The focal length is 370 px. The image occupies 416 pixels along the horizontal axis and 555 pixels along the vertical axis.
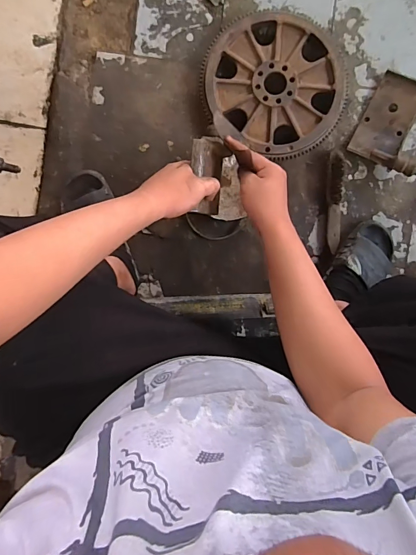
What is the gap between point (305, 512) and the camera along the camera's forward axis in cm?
24.9

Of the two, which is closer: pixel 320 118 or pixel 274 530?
pixel 274 530

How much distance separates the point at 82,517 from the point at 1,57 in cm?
93.7

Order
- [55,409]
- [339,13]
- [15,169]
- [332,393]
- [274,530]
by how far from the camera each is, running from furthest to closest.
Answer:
1. [339,13]
2. [15,169]
3. [55,409]
4. [332,393]
5. [274,530]

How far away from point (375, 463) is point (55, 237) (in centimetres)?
34.5

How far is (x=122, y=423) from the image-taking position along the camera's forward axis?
0.32 metres

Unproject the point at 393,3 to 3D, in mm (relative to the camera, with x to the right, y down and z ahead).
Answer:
(404, -597, 752)

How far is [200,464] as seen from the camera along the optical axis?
11.70 inches

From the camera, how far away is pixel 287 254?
0.50 meters

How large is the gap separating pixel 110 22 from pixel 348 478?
938 millimetres

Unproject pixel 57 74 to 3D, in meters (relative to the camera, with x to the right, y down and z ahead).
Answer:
(-0.334, -0.450, 0.802)

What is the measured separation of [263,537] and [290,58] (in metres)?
0.82

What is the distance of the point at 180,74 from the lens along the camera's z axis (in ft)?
2.62

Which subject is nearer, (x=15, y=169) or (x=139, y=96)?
(x=15, y=169)

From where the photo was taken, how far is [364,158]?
0.79 meters

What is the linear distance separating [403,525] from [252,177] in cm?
41.7

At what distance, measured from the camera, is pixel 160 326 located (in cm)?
58.3

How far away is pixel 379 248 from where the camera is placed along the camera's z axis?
0.79m

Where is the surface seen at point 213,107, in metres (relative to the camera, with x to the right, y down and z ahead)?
(0.013, -0.369, 0.779)

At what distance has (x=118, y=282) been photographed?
74.2cm

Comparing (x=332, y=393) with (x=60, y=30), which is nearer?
(x=332, y=393)

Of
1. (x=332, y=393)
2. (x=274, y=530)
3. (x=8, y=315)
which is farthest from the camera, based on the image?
(x=332, y=393)

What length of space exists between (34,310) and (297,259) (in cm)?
32.2
